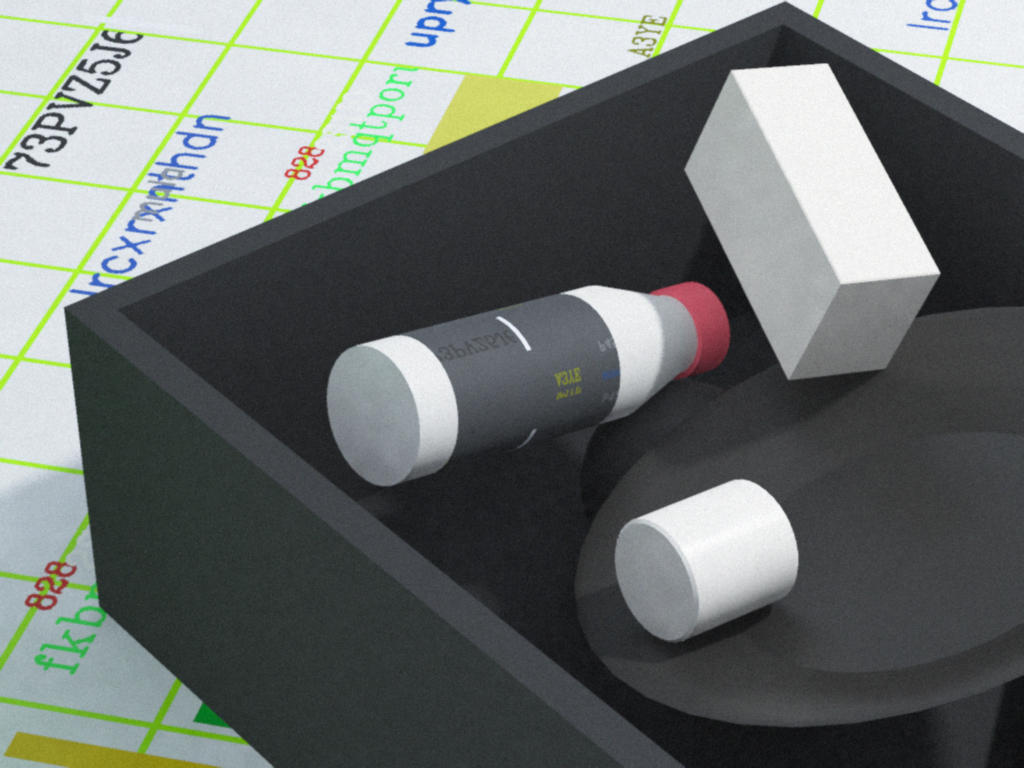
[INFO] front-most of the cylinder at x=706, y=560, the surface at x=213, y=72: the cylinder at x=706, y=560
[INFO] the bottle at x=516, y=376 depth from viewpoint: 978 millimeters
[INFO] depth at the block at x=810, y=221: 986 millimeters
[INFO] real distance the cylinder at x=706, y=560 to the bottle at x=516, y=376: 94 millimeters
